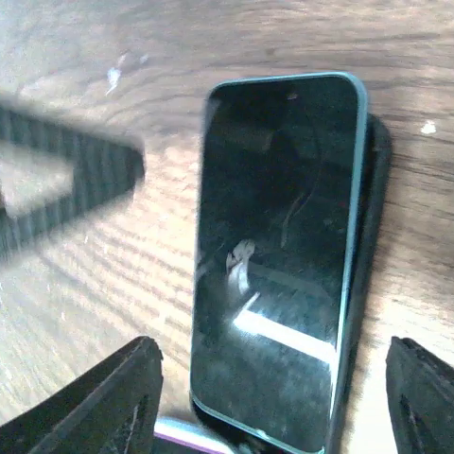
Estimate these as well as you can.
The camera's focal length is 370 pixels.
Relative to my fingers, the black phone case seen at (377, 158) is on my right.
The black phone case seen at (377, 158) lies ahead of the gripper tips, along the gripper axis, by 6 cm.
